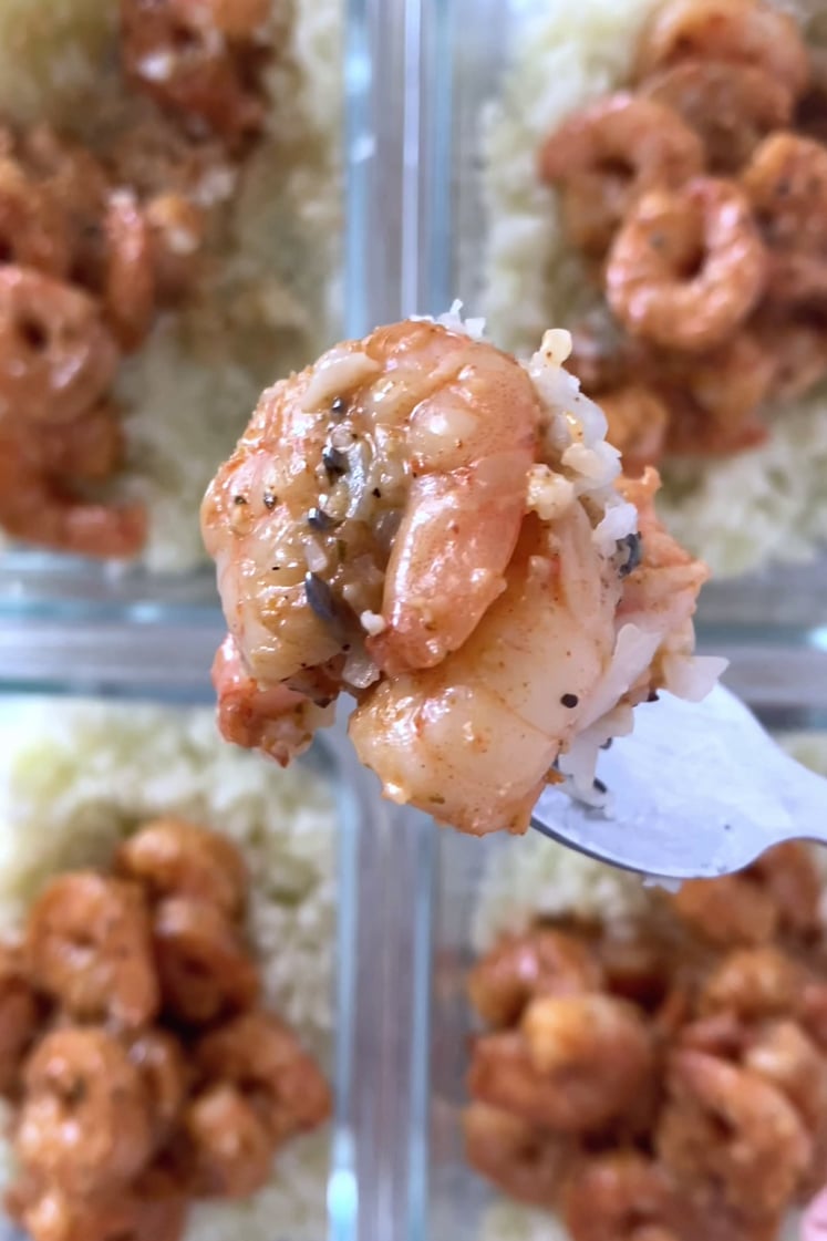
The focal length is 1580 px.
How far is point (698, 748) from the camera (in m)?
0.205
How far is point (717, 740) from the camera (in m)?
0.206
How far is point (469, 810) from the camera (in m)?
0.157
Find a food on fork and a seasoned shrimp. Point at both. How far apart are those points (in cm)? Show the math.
Food on fork: pixel (443, 574), depth ≈ 15.3 cm
Seasoned shrimp: pixel (365, 490), depth ≈ 16.1 cm
Gap in the image plane ≈ 1.2 cm
Depth gap = 16.1 - 15.3 = 0.8 cm
Total distance = √(gap in the image plane² + depth gap²) = √(1.2² + 0.8²) = 1.4 cm
